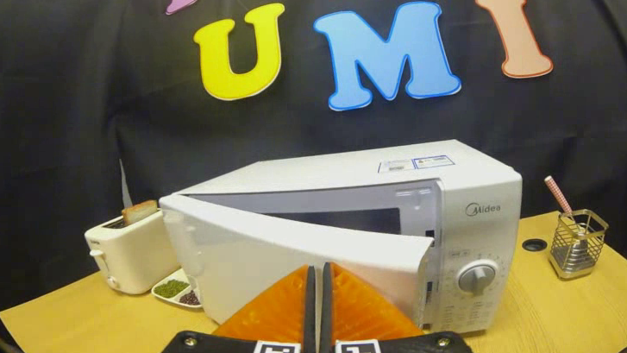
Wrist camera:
**Question:** From where this photo was taken, how far away is pixel [95, 255] in m?
**Answer:** 0.45 meters, roughly.

**Question:** How far does pixel [439, 253] lie from the point of view of this shot in m?
**Answer:** About 0.23 meters from the camera.

**Question:** Which is nearer to us in this shot, pixel [518, 70] or pixel [321, 250]?
**Answer:** That's pixel [321, 250].

**Question:** Would you say pixel [98, 70] lies more than 2 meters from where the camera is?
**Answer:** nope

